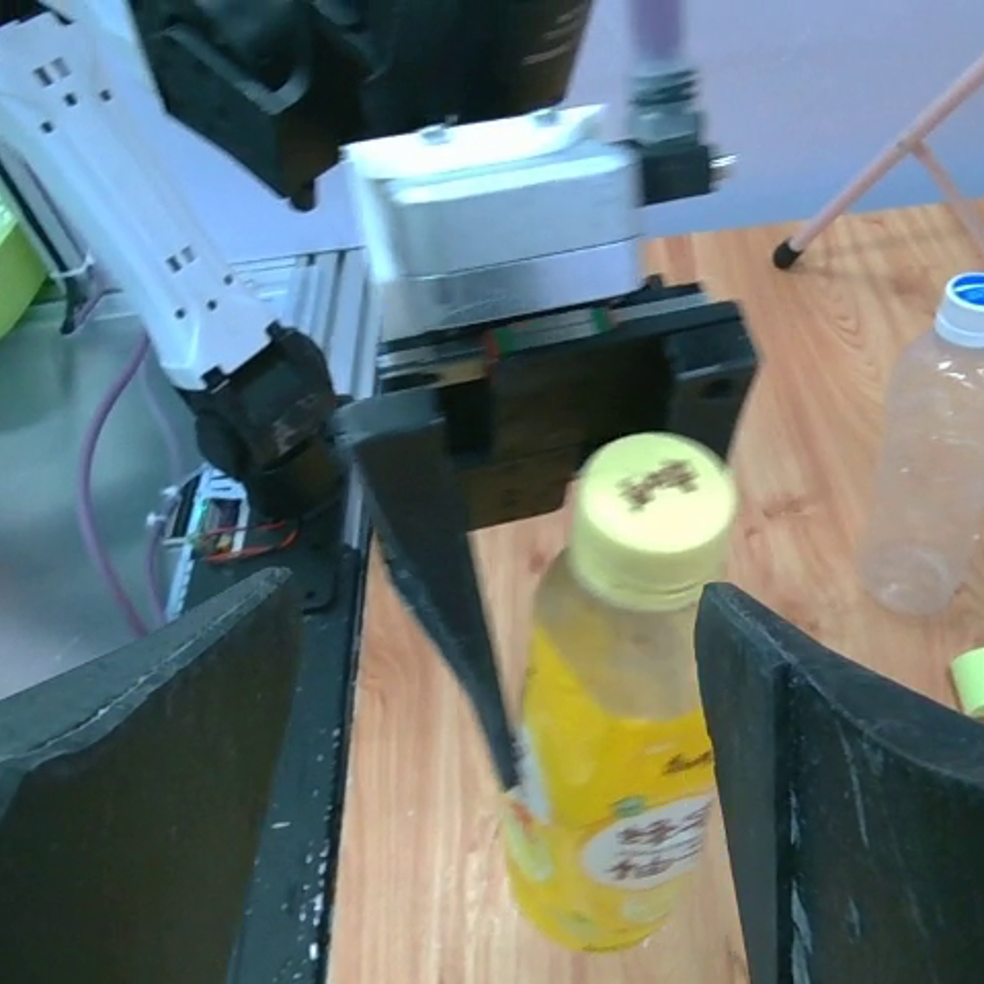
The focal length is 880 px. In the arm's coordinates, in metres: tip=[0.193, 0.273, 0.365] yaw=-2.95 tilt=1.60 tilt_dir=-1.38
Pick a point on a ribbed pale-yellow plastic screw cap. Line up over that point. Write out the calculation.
Ribbed pale-yellow plastic screw cap: pixel (654, 513)
Where the gripper would land: (554, 856)
Offset right in the image ≈ 0.028 m
Offset up in the image ≈ 0.019 m
Image right, in the arm's axes = (cos(yaw), sin(yaw)) = (cos(-2.95), sin(-2.95)) = (-0.982, -0.190)
Image up, in the arm's axes = (-sin(yaw), cos(yaw)) = (0.190, -0.982)
Move = offset right · image right + offset up · image up = 0.028 · (-0.982, -0.190) + 0.019 · (0.190, -0.982) = (-0.024, -0.024) m
Target = tip + move = (0.193, 0.273) + (-0.024, -0.024) = (0.169, 0.249) m
Length of the move = √((-0.024)² + (-0.024)²) = 0.034 m
Lined up already (within 0.02 m)? 0.034 ≥ 0.02, so no
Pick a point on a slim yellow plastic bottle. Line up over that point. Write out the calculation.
Slim yellow plastic bottle: pixel (603, 810)
Where the gripper would land: (554, 856)
Offset right in the image ≈ 0.015 m
Offset up in the image ≈ -0.002 m
Image right, in the arm's axes = (cos(yaw), sin(yaw)) = (cos(-2.95), sin(-2.95)) = (-0.982, -0.190)
Image up, in the arm's axes = (-sin(yaw), cos(yaw)) = (0.190, -0.982)
Move = offset right · image right + offset up · image up = 0.015 · (-0.982, -0.190) + (-0.002) · (0.190, -0.982) = (-0.015, -0.001) m
Target = tip + move = (0.193, 0.273) + (-0.015, -0.001) = (0.178, 0.272) m
Length of the move = √((-0.015)² + (-0.001)²) = 0.015 m
Lined up already (within 0.02 m)? 0.015 < 0.02, so yes
